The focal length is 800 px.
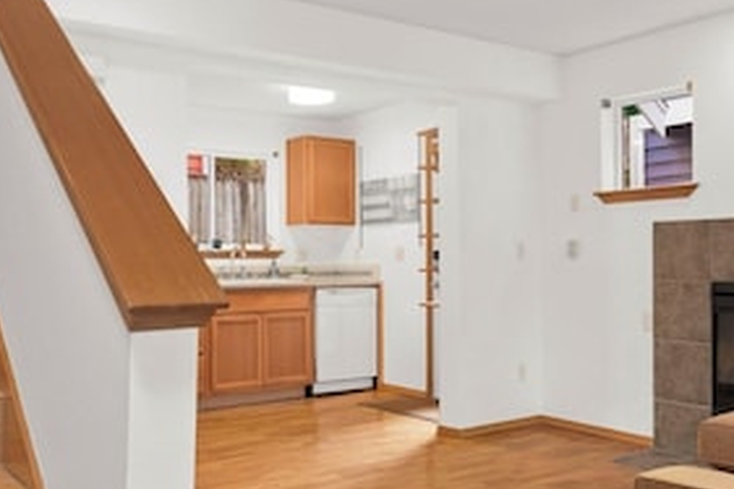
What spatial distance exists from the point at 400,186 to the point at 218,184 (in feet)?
5.22

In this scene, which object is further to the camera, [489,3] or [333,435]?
[333,435]

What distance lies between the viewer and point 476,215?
513cm

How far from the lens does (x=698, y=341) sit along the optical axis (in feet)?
14.6

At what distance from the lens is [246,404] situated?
19.7ft

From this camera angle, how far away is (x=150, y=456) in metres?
1.23

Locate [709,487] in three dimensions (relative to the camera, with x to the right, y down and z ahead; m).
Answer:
(0.65, 0.47, 1.56)

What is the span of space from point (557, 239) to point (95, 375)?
425 centimetres

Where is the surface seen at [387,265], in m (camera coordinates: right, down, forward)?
(0.16, 0.18, 6.86)

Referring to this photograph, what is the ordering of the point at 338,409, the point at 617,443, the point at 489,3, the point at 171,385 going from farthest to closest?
the point at 338,409 > the point at 617,443 > the point at 489,3 > the point at 171,385

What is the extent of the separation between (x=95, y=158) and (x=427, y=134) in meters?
4.96

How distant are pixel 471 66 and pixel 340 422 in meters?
2.46

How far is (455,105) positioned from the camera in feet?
16.8

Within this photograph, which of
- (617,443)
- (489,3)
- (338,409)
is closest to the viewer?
(489,3)

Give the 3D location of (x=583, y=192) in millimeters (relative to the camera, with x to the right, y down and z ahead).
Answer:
(1337, -321, 5069)

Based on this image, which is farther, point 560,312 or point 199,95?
point 199,95

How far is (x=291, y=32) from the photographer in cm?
391

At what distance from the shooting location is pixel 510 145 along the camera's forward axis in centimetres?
524

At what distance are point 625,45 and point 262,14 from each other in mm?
2269

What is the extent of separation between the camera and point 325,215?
274 inches

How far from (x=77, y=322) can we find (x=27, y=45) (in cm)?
68

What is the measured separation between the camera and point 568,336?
17.0ft

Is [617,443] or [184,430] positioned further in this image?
[617,443]
